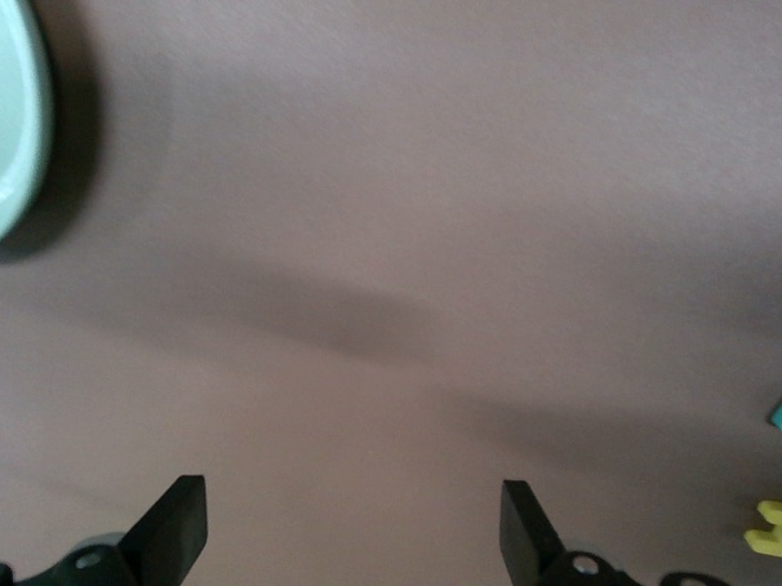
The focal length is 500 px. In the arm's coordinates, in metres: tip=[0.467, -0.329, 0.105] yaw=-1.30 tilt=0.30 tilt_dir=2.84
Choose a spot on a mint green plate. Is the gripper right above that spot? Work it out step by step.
Mint green plate: pixel (10, 93)
Going straight down, the gripper lands at: (400, 362)
Gap right in the image ~ -0.192 m
Gap up in the image ~ 0.137 m
Image right, in the arm's axes = (cos(yaw), sin(yaw)) = (cos(-1.30), sin(-1.30)) = (0.267, -0.964)
Image up, in the arm's axes = (-sin(yaw), cos(yaw)) = (0.964, 0.267)
Move = gap right * image right + gap up * image up = -0.192 * (0.267, -0.964) + 0.137 * (0.964, 0.267) = (0.081, 0.222) m
Goal = tip + move = (0.467, -0.329) + (0.081, 0.222) = (0.548, -0.107) m
Distance to move = sqrt(0.081**2 + 0.222**2) = 0.236 m
Lined up (within 0.02 m)? 0.236 >= 0.02, so no
